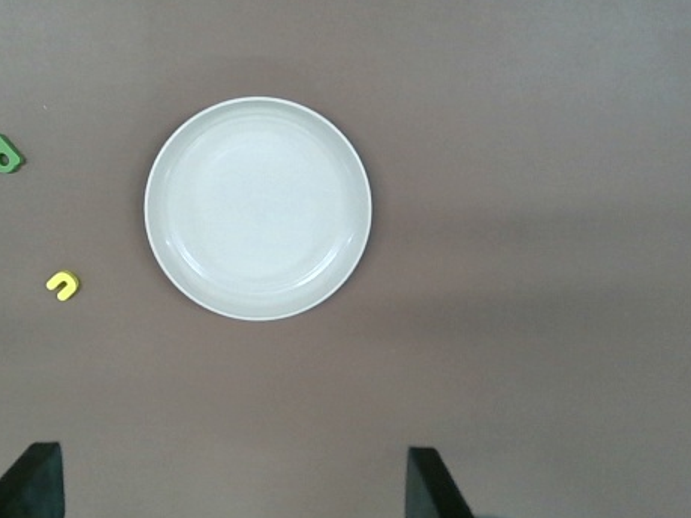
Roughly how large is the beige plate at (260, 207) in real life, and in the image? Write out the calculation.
Actual size ≈ 19.9 cm
Opposite edges: (144, 209), (371, 209)
Size in pixels = 371 - 144 = 227 px
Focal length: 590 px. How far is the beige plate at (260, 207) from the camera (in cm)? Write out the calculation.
Distance from the camera = focal length · actual size / size in pixels = 590 · 19.9 / 227 = 51.7 cm
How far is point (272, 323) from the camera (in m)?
0.562
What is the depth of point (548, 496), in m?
0.615
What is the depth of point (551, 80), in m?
0.511
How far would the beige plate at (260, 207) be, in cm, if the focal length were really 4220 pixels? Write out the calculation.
Distance from the camera = focal length · actual size / size in pixels = 4220 · 19.9 / 227 = 369.9 cm
